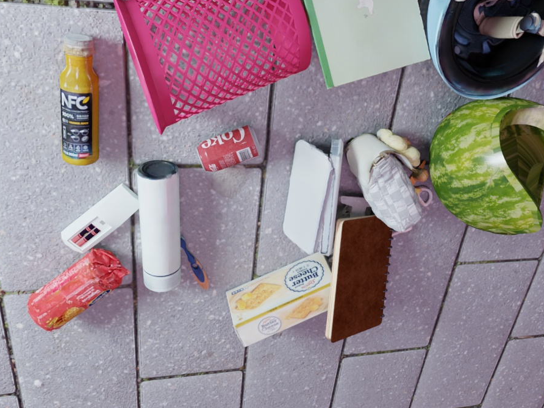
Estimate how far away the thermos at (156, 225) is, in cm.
94.2
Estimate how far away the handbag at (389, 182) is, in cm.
98.2
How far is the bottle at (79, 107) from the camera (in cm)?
80.6
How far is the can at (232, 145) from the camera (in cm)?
90.6
